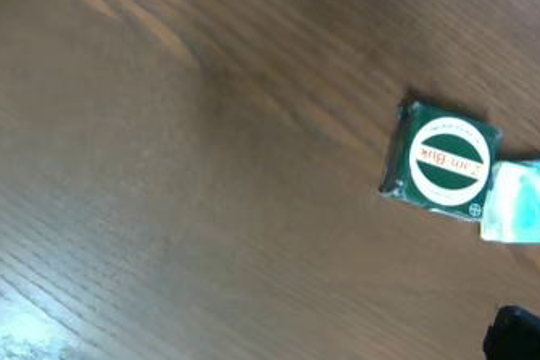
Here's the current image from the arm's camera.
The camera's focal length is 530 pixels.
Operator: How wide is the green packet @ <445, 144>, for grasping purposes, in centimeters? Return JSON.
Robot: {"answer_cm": 6.3}
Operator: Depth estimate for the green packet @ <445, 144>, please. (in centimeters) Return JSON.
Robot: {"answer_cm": 33.2}
